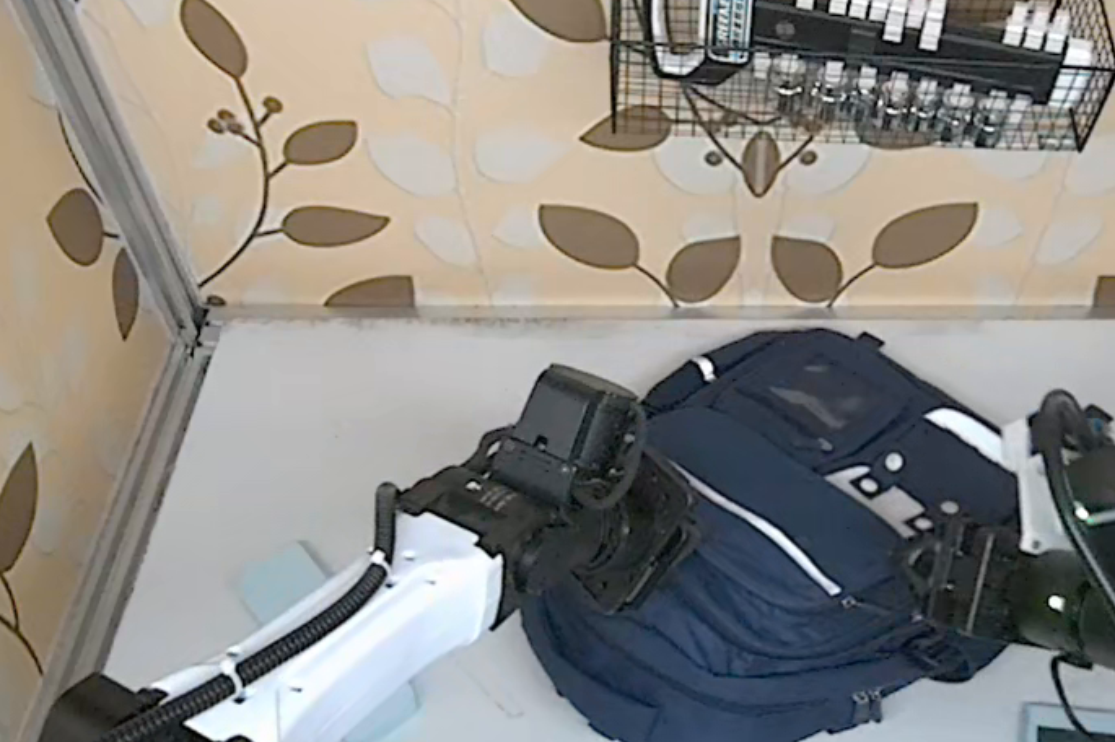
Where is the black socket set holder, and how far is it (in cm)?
(708, 12), 87.6 cm
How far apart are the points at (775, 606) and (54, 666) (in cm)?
64.9
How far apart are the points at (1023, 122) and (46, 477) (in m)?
0.847
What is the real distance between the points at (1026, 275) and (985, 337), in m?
0.081
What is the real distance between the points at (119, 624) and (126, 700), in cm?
60.8
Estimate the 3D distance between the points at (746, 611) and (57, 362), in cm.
65.9
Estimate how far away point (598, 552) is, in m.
0.746
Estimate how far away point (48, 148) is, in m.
1.062
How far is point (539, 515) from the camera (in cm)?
63.8
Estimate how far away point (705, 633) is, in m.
0.841
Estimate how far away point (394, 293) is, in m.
1.251
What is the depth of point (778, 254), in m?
1.213
